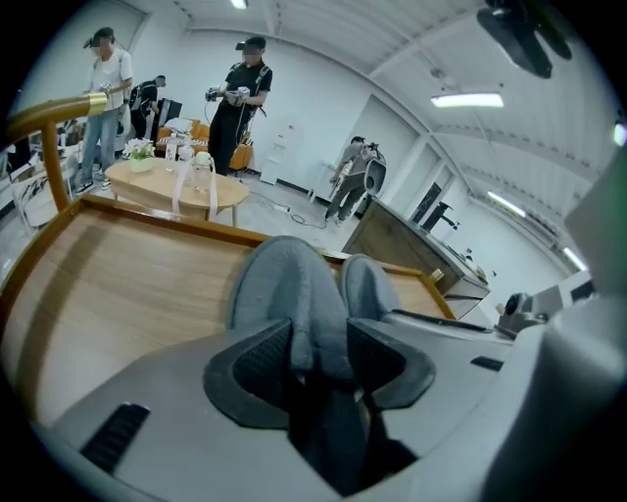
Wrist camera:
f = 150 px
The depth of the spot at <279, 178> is nine feet.
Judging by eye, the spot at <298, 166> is nine feet from the camera.
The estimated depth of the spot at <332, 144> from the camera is eight feet.
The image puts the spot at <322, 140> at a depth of eight feet.
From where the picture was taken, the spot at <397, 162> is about nine feet away.
